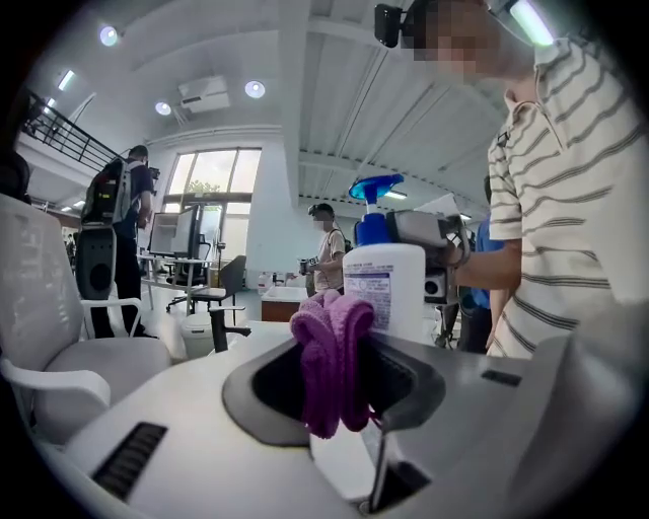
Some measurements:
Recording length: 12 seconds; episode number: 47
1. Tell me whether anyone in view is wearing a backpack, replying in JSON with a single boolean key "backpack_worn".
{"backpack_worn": true}
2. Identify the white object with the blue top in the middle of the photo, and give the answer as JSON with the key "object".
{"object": "pump bottle"}
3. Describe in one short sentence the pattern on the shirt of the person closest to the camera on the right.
The shirt has dark horizontal stripes on a light background.
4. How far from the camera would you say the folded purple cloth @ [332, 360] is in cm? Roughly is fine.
7
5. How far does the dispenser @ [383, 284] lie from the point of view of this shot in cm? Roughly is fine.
9
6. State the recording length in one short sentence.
The recording length is 12 seconds.
